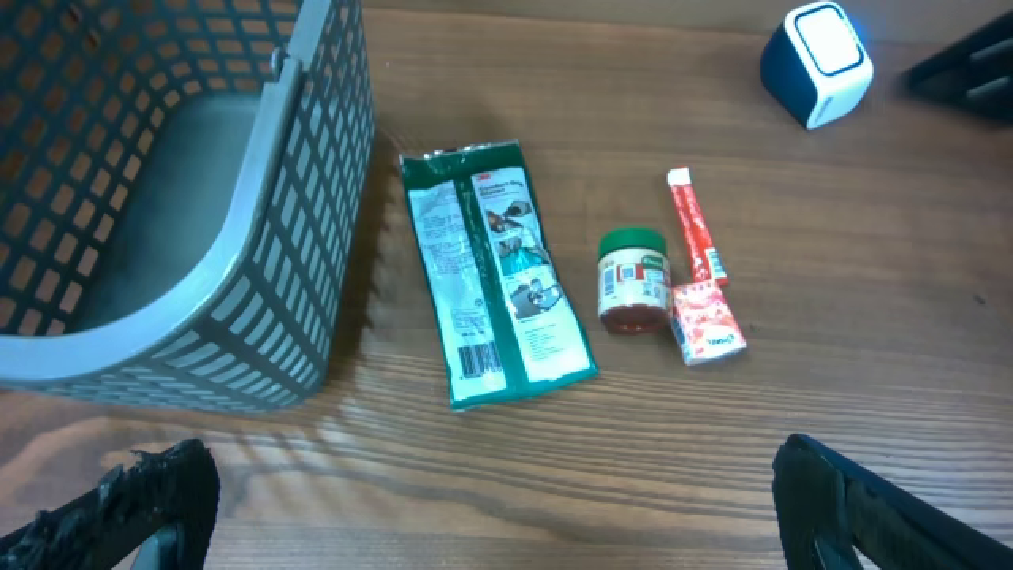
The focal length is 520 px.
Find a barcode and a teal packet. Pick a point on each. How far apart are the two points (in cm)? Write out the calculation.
Barcode: pixel (480, 358), depth ≈ 47.3 cm
Teal packet: pixel (512, 331), depth ≈ 48.6 cm
Offset across the image ≈ 3.7 cm
Depth offset = 48.6 − 47.3 = 1.3 cm
Total distance = √(offset across the image² + depth offset²) = √(3.7² + 1.3²) = 3.9 cm
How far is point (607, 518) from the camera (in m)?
0.432
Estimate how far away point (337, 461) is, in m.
0.446
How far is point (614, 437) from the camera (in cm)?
46.2
